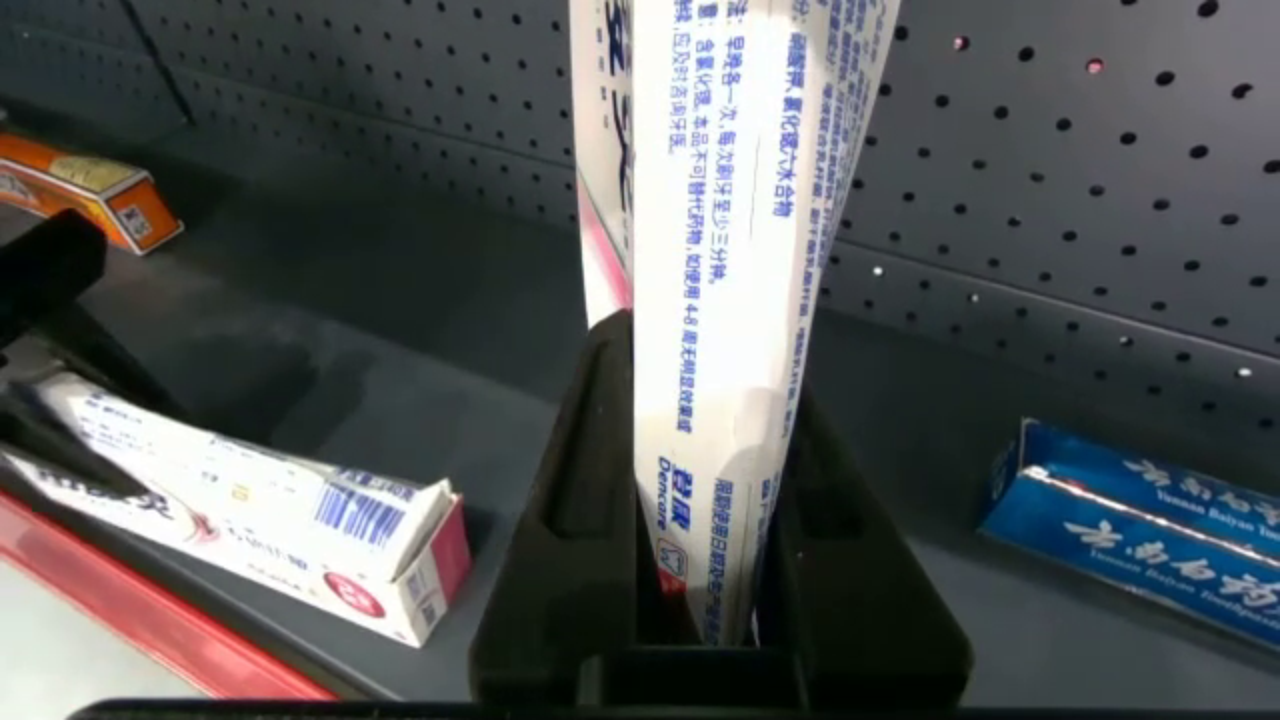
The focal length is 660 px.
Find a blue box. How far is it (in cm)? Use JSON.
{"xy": [1153, 527], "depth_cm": 27.0}
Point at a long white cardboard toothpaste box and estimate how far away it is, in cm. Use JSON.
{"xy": [269, 531], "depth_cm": 25.6}
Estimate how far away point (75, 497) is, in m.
0.325
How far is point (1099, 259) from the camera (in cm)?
33.0
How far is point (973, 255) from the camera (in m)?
0.356
